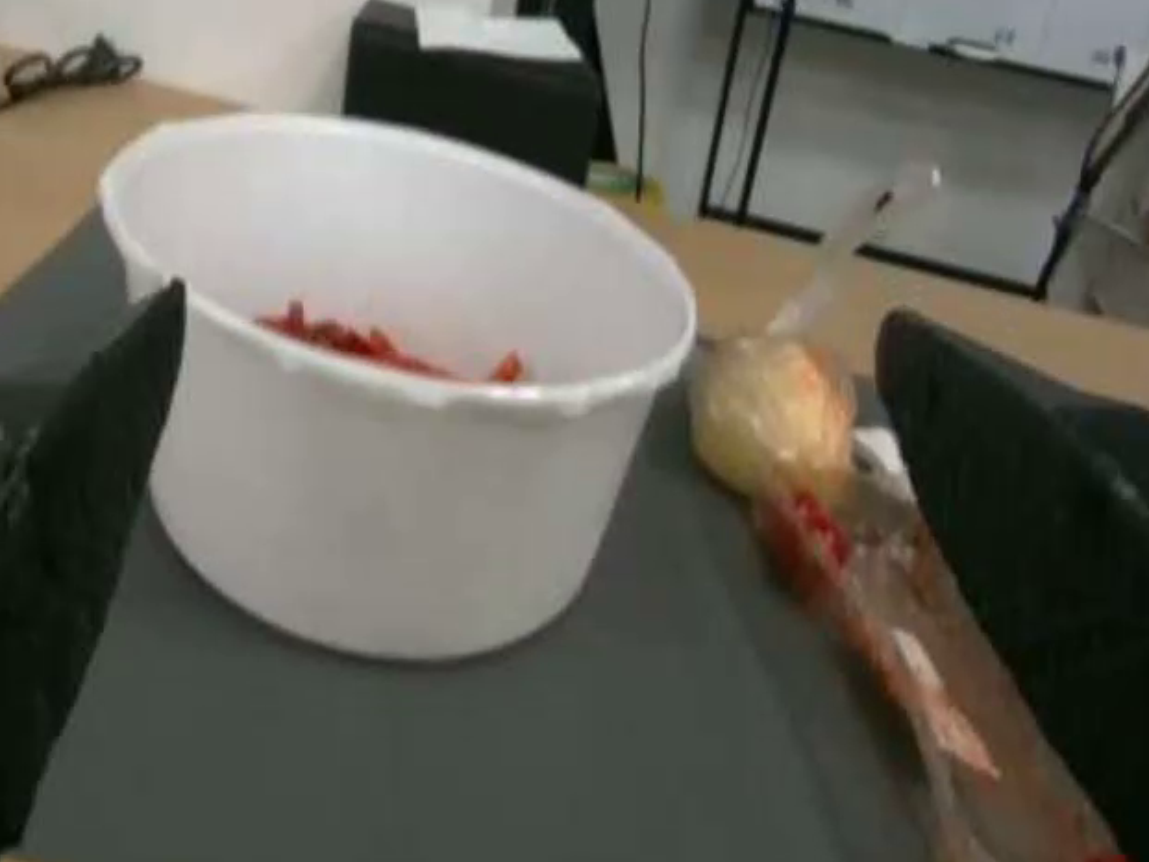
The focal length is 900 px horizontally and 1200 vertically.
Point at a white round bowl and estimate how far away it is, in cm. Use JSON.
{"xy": [376, 509], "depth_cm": 28.5}
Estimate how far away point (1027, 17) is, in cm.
276.6
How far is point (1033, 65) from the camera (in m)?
2.795
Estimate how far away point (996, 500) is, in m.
0.099
